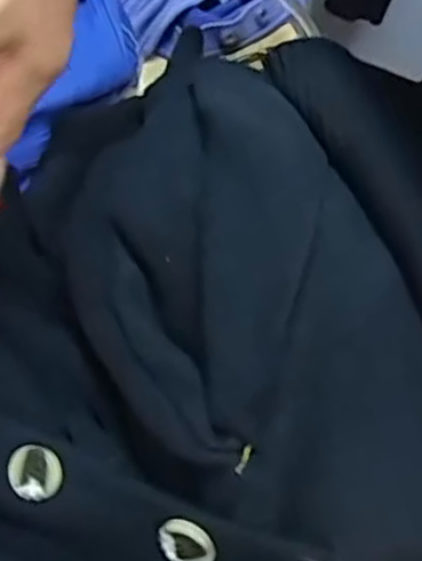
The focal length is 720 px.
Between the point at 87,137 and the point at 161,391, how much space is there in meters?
0.209

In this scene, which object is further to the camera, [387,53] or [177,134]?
[387,53]

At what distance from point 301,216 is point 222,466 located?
0.113 metres

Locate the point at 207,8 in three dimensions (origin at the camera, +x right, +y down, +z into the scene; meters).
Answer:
(-0.004, -0.225, 0.635)

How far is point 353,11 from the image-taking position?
3.000 ft

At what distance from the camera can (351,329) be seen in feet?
1.005

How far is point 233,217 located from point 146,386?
0.278 ft

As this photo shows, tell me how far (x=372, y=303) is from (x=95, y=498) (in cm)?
15.5

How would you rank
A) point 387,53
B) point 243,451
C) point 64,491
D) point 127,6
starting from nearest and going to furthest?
1. point 243,451
2. point 64,491
3. point 127,6
4. point 387,53

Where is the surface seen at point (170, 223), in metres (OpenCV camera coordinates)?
(-0.019, -0.025, 0.333)

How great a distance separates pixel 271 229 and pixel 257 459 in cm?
9.9

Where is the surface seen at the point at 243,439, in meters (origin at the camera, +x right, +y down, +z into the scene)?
(0.014, 0.068, 0.302)

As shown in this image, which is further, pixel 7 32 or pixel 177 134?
pixel 177 134

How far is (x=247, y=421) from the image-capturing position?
0.988ft

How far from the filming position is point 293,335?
0.983 feet

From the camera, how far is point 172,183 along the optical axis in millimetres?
340

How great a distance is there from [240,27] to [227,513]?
1.456 ft

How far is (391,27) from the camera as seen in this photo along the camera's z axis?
3.379ft

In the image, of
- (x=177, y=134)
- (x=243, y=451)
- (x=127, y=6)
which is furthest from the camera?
(x=127, y=6)

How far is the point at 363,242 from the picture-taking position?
0.323 meters

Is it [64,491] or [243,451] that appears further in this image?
[64,491]

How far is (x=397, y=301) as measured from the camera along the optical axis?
317 millimetres

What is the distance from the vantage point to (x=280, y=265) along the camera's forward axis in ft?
1.008
